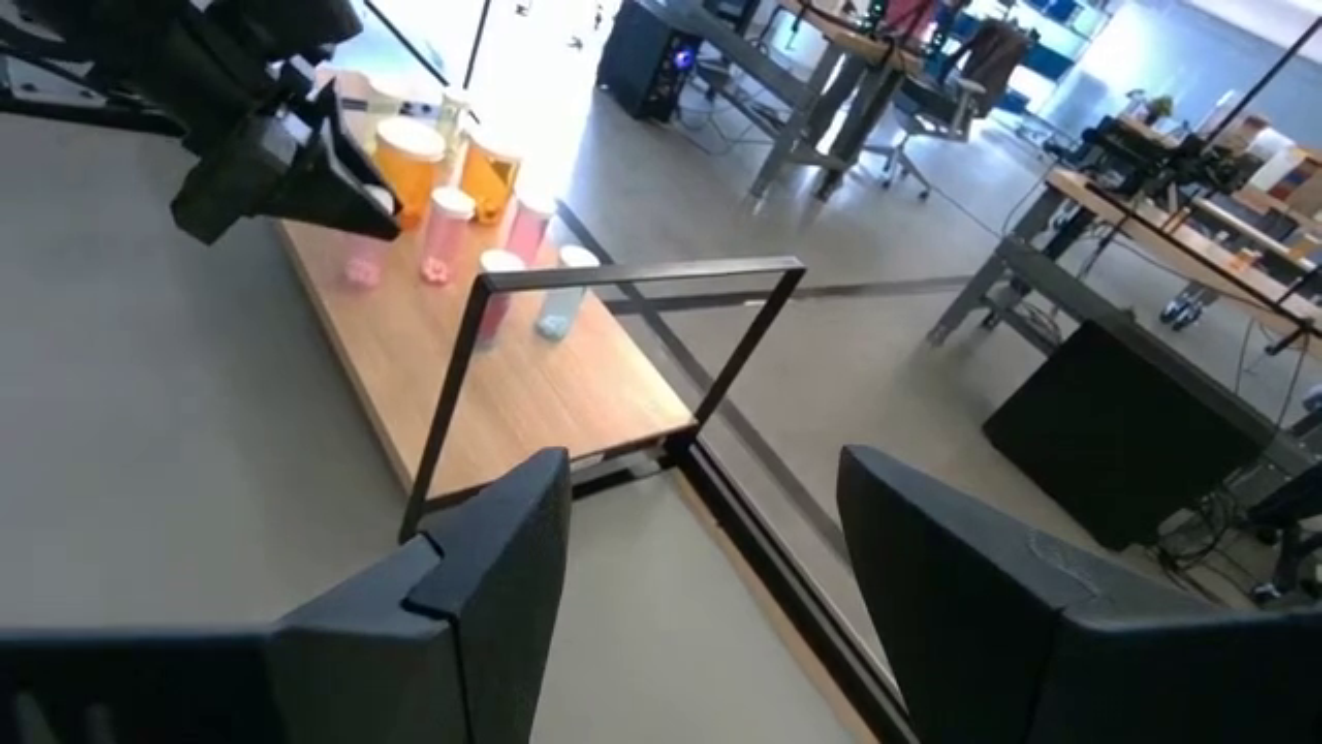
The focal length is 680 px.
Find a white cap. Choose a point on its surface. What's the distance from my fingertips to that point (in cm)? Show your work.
Where the fingertips would meet: at (723, 483), depth ≈ 10.9 cm
White cap: at (401, 133), depth ≈ 45.2 cm
Ahead = object depth - fingertip depth = 45.2 - 10.9 = 34.3 cm
Right of the fingertips ≈ -18.3 cm
Down from the fingertips ≈ -17.6 cm
Distance = √(ahead² + right² + down²) = √(34.3² + (-18.3)² + (-17.6)²) = 42.7 cm
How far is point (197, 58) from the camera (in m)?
0.306
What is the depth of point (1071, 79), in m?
4.163
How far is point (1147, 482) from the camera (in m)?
2.085
